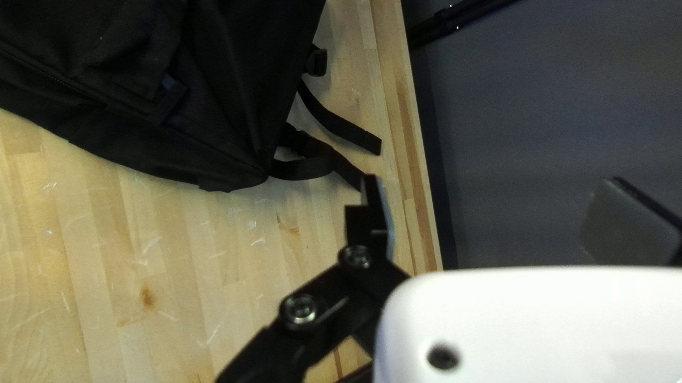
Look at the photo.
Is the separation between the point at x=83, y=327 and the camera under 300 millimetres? No.
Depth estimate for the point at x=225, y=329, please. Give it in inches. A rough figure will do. 18 inches.
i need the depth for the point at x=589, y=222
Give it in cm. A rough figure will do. 15 centimetres.
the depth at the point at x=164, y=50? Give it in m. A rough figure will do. 0.36 metres.
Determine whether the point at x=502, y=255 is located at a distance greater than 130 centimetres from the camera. No.
